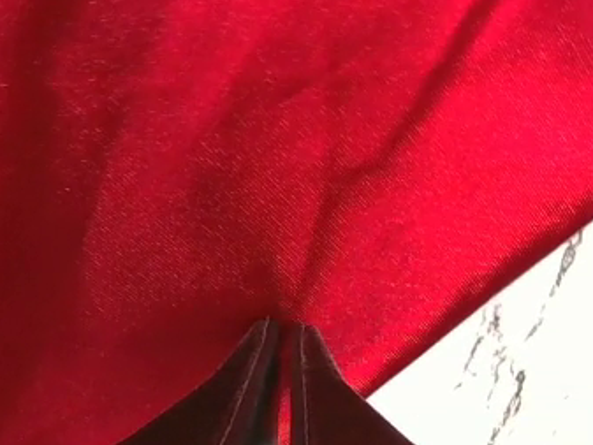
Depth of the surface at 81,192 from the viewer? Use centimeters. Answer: Estimated at 12.8 centimeters.
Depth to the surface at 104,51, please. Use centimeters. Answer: Approximately 11.8 centimeters.
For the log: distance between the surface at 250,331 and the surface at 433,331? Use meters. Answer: Looks like 0.051 meters.
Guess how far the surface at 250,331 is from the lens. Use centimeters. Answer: Somewhere near 13.5 centimeters.
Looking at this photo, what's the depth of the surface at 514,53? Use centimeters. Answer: 13.8 centimeters or so.
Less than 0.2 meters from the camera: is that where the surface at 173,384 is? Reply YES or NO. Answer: YES
